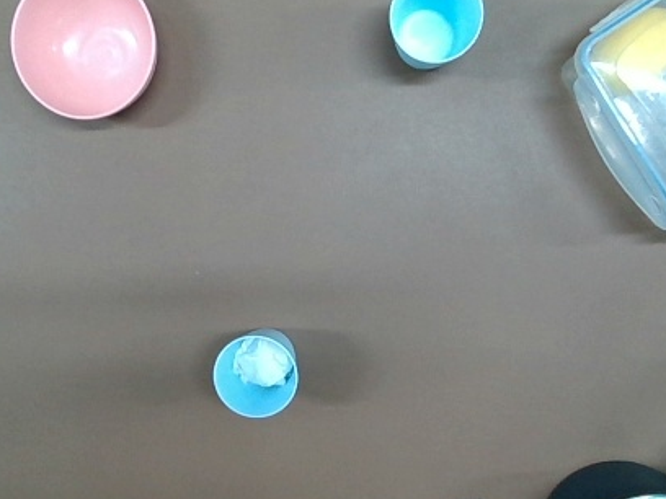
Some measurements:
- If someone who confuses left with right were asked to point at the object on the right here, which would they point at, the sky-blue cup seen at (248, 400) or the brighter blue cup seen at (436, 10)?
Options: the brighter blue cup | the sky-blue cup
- the sky-blue cup
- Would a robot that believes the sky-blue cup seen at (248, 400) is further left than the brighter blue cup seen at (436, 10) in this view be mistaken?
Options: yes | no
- no
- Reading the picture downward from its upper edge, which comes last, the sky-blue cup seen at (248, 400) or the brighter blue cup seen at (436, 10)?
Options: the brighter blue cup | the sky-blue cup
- the sky-blue cup
